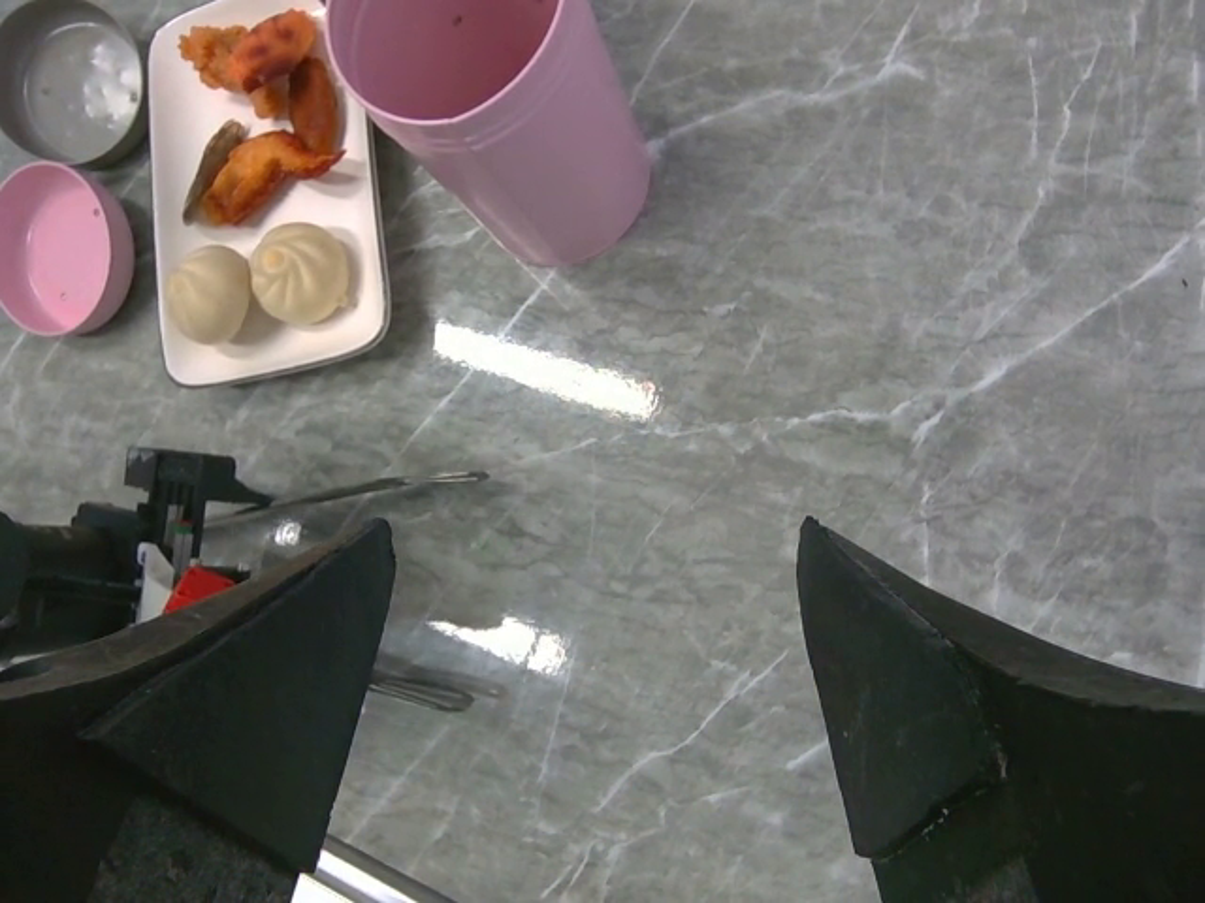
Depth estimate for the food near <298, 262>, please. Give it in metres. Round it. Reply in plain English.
Relative to the camera, the food near <298, 262> sits at a depth of 0.42 m.
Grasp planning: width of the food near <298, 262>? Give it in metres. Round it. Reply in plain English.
To fit around the food near <298, 262>, the fingers should spread 0.05 m.
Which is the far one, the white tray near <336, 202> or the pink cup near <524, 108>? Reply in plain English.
Looking at the white tray near <336, 202> and the pink cup near <524, 108>, the one further back is the white tray.
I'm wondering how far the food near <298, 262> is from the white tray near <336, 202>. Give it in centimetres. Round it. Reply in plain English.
Measured in 3D, the distance from the white tray near <336, 202> to the food near <298, 262> is 6 cm.
